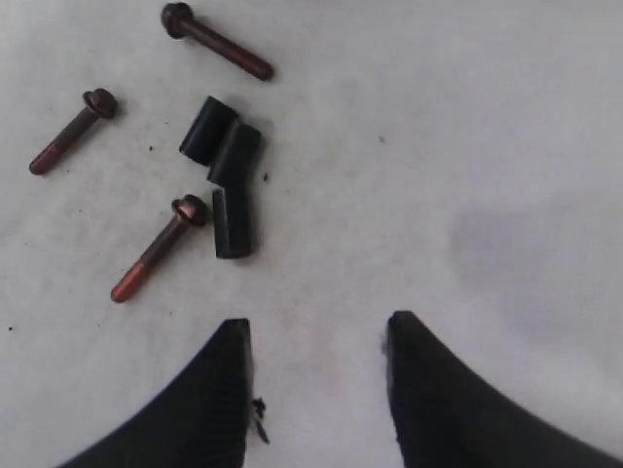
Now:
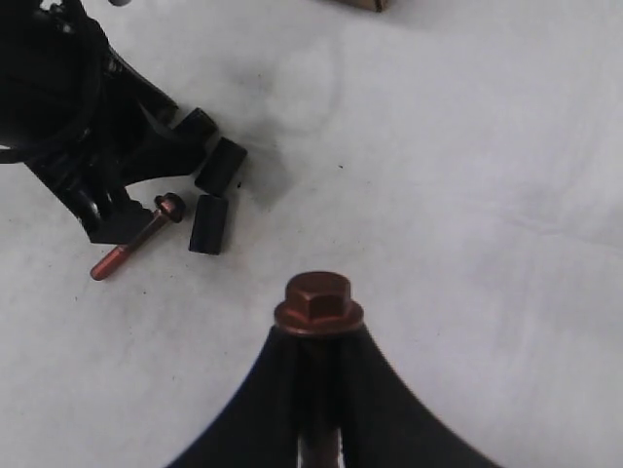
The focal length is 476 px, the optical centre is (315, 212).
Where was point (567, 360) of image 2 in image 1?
out of view
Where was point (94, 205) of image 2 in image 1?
moved
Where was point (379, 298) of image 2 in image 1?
hidden
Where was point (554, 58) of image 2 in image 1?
out of view
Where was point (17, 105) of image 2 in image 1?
moved
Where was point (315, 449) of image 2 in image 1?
on the gripper
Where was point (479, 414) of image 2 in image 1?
out of view
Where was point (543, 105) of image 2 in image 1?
out of view
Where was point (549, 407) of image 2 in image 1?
out of view
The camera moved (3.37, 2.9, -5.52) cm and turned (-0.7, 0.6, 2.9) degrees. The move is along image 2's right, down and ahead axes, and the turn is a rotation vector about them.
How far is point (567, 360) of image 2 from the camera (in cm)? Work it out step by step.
Same point in image 1: out of view, so can't triangulate
Estimated depth ≈ 22.8 cm
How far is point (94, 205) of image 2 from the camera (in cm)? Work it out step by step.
Same point in image 1: it moved, so can't triangulate
Estimated depth ≈ 20.4 cm
